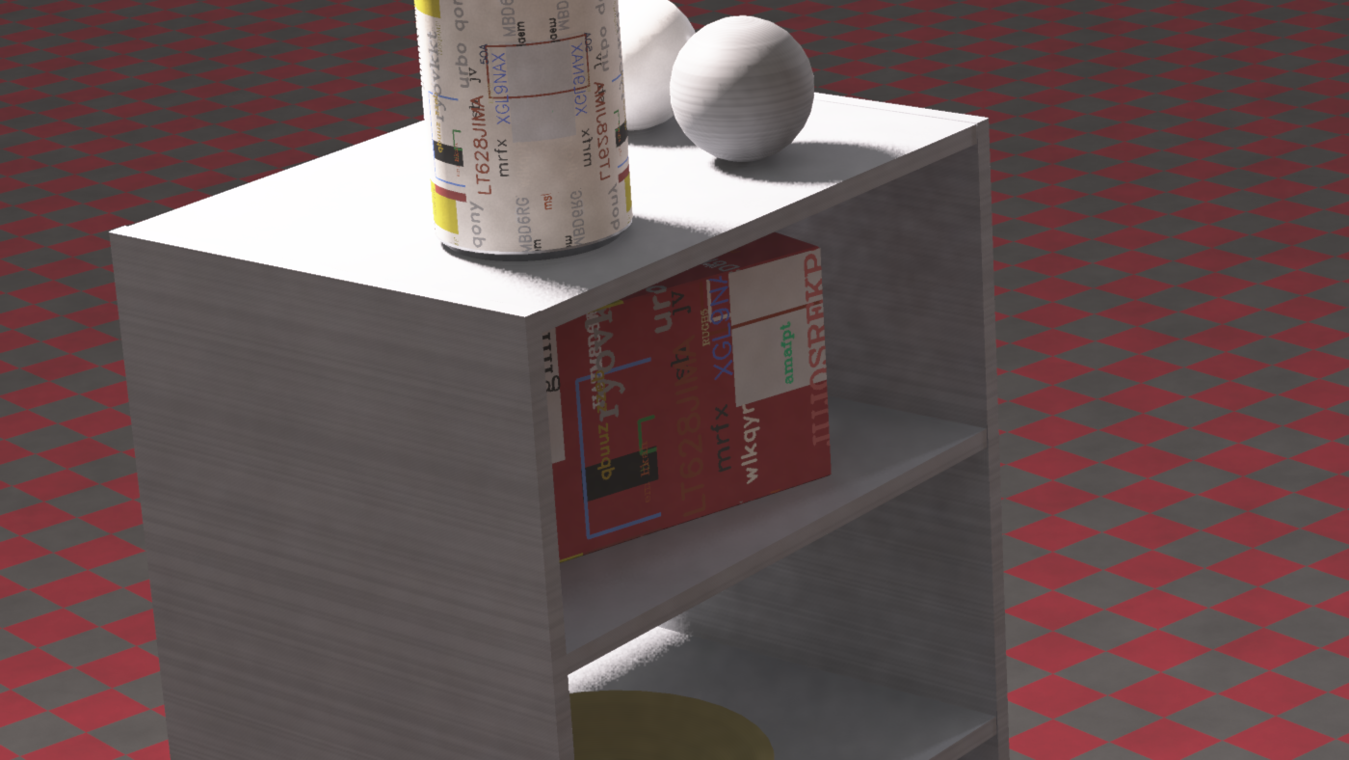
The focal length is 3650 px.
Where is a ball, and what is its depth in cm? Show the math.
Pixel: (742, 89)
Opposite edges: (741, 16), (741, 161)
Apparent size = 161 - 16 = 145 px
True size: about 5.6 cm
Depth = focal length * true size / apparent size = 3650 * 5.6 / 145 = 141.0 cm
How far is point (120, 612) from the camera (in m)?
2.424
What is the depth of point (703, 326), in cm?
141.1
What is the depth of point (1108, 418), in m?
2.661
